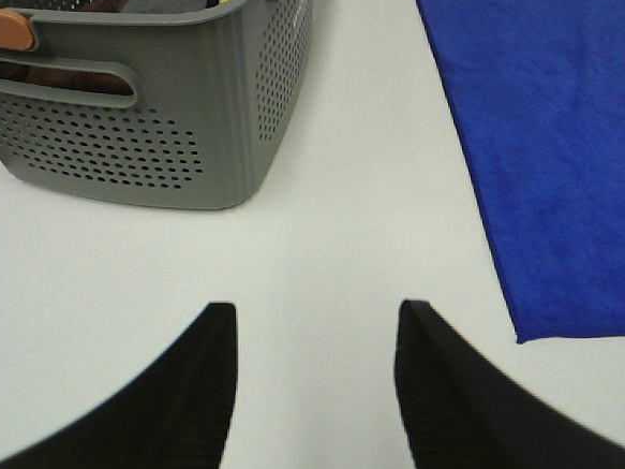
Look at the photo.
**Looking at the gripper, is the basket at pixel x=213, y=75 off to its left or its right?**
Left

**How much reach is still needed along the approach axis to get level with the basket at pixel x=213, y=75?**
About 0.24 m

